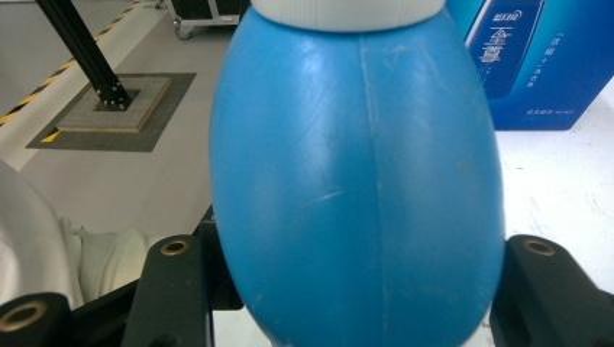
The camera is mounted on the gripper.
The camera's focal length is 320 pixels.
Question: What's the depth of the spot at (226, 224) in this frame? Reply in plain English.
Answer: 6.1 cm.

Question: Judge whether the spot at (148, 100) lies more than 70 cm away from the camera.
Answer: yes

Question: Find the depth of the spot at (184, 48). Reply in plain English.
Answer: The camera is 193.5 cm from the spot at (184, 48).

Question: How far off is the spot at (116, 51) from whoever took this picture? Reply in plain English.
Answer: Depth: 196.8 cm.

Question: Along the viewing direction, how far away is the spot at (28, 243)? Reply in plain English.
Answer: Approximately 34.1 cm.

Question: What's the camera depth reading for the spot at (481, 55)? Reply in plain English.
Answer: That's 28.7 cm.

